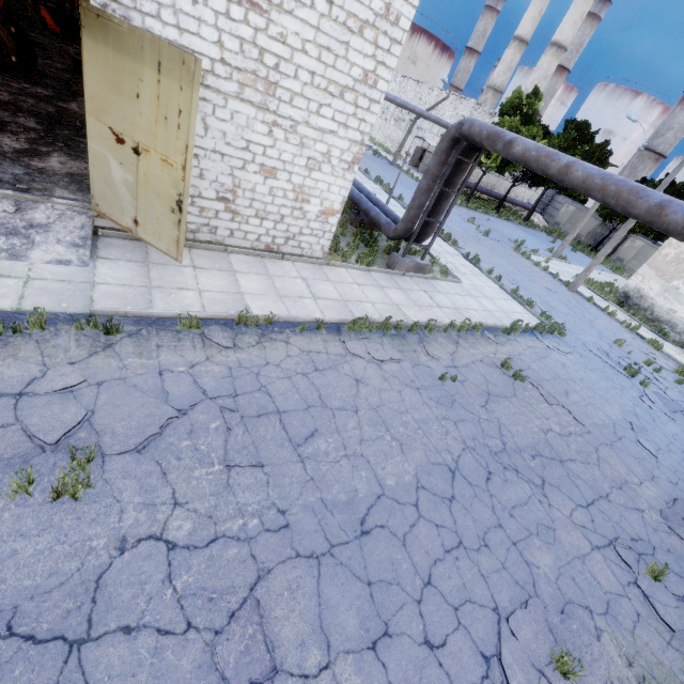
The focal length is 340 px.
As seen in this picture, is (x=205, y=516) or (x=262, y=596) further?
(x=205, y=516)

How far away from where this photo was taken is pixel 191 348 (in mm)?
6527

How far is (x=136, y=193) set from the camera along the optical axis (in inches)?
291

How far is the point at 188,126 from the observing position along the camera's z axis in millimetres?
6211

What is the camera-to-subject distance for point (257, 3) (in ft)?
22.8

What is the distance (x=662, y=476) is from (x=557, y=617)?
6709 millimetres

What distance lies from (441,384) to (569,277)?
72.2 ft

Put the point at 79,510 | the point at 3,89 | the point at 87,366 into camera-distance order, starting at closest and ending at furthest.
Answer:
the point at 79,510 → the point at 87,366 → the point at 3,89

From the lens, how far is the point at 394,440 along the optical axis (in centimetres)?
662

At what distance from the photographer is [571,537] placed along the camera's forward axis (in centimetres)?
638

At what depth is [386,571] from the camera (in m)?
4.73

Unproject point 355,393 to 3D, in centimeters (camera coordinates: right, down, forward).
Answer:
(28, 109, 722)

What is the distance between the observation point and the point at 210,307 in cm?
766

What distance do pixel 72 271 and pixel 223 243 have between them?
157 inches

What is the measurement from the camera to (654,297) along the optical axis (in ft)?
70.7

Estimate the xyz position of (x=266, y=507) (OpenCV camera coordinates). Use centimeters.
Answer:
(-106, 232, 480)

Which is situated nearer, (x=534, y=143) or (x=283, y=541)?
(x=283, y=541)

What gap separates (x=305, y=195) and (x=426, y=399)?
6771 mm

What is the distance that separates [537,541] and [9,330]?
9.49 m

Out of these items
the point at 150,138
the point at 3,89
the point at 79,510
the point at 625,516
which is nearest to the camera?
the point at 79,510

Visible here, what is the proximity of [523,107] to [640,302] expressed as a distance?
19837 mm

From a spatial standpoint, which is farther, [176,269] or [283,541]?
[176,269]

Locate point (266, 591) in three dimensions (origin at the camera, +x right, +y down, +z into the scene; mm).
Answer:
(-894, 2962, 4059)
